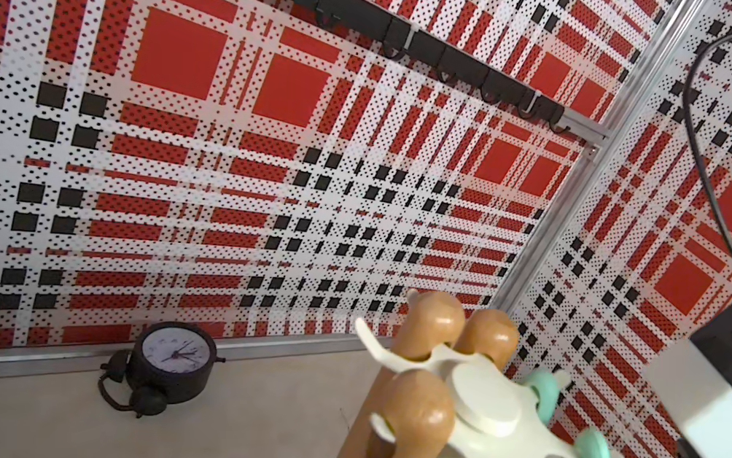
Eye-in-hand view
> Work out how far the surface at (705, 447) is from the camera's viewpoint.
Roughly 139 mm.
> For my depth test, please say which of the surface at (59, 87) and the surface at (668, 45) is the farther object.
The surface at (668, 45).
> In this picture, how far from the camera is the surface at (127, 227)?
Roughly 610 mm.
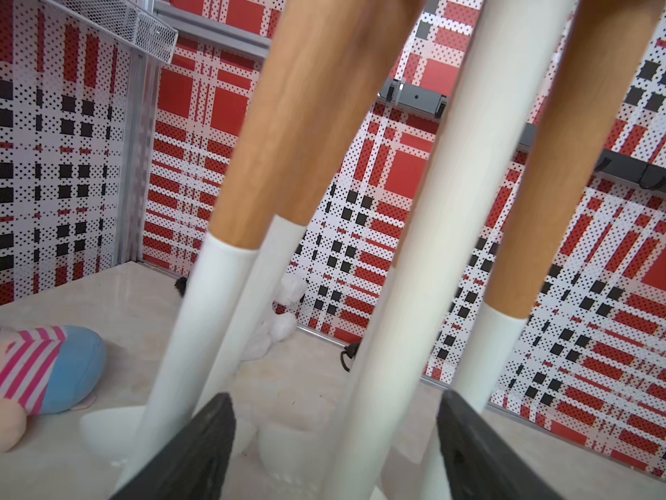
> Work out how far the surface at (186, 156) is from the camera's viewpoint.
Roughly 581 mm.
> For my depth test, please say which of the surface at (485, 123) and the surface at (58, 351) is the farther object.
The surface at (58, 351).
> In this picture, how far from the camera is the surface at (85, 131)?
Roughly 482 mm.
